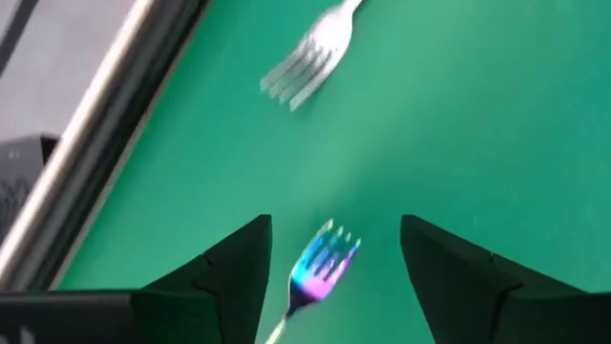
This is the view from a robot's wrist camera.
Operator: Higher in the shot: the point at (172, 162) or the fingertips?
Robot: the point at (172, 162)
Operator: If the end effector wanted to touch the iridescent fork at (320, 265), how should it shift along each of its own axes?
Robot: 0.4 cm left, then 5.0 cm down, then 4.7 cm forward
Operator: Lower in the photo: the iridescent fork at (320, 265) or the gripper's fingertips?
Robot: the iridescent fork at (320, 265)
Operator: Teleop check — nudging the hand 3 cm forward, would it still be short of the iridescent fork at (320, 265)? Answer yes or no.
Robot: yes
